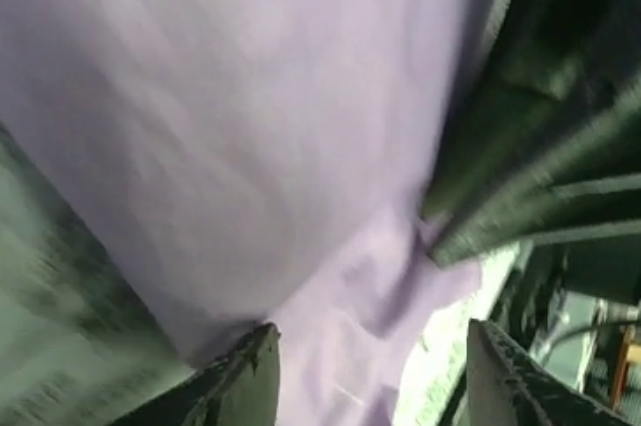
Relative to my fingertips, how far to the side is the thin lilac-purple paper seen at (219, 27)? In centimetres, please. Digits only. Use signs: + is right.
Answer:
-2.6
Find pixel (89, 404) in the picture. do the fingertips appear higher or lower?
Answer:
higher
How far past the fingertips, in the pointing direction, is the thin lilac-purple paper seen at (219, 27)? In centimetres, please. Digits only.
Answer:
2.8
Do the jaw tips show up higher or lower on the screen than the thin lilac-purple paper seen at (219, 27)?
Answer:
lower
